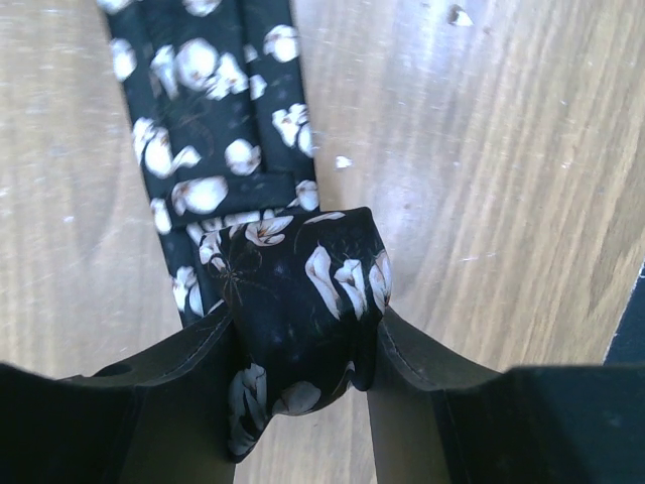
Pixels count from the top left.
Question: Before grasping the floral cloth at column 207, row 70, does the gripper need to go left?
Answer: yes

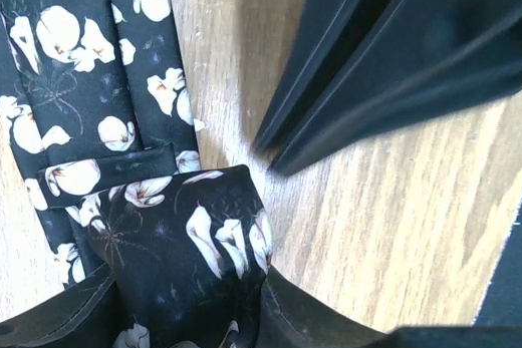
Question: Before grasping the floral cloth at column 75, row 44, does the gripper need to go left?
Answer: yes

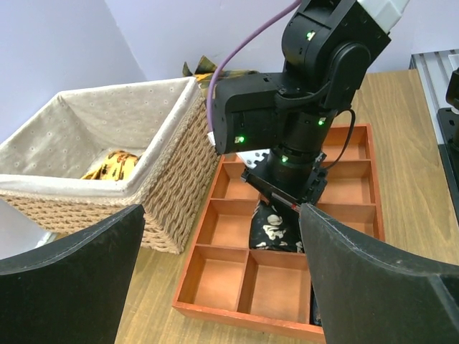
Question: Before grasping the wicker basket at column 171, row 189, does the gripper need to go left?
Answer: yes

